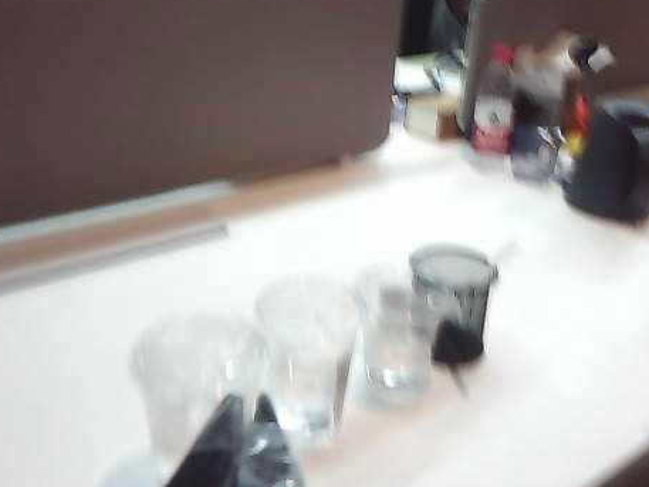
* **the large coffee cup forward distance from tips along the approach axis:** 23 cm
* **the large coffee cup sideways distance from gripper:** left by 7 cm
